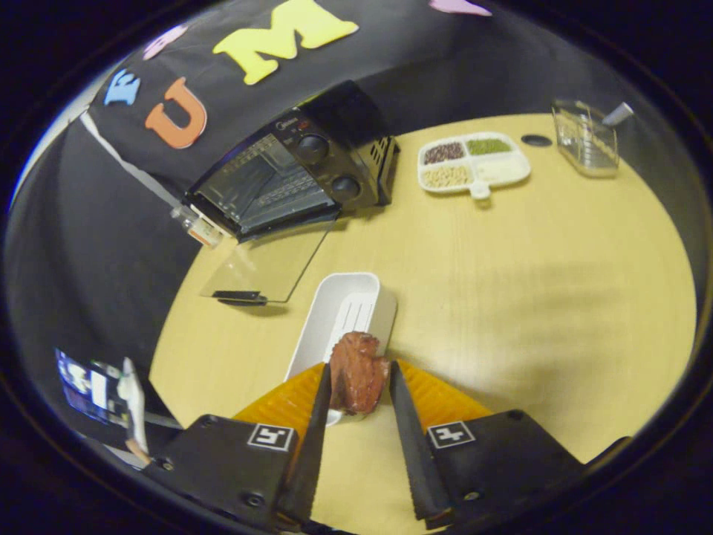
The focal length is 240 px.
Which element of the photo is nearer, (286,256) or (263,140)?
(263,140)

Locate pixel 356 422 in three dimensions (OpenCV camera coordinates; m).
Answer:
(-0.001, 0.158, 0.170)

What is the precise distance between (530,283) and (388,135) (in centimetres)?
38.8

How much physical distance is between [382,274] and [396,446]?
0.21 meters

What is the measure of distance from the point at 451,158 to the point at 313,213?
0.24 metres

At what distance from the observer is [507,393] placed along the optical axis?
5.00 inches

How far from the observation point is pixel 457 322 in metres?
0.19

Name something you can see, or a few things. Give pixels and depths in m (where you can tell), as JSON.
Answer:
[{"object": "rack", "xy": [585, 137]}, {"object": "table", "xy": [547, 282], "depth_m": 0.163}, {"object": "white tray", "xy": [339, 316], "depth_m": 0.247}, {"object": "food", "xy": [356, 373], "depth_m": 0.128}, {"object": "dropped glass door", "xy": [269, 264]}, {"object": "toaster oven", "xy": [290, 174], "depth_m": 0.509}]

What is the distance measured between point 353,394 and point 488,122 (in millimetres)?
563

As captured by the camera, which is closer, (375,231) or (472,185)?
(472,185)

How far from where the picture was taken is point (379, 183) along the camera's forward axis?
0.31 metres

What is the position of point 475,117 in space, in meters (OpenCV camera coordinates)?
(0.292, -0.431, 0.417)

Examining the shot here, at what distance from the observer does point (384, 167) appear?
0.34 m

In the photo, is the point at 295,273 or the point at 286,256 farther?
the point at 286,256

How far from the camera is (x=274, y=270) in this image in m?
0.39

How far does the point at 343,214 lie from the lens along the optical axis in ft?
1.25

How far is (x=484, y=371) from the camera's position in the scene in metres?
0.15

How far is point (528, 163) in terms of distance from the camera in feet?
0.76
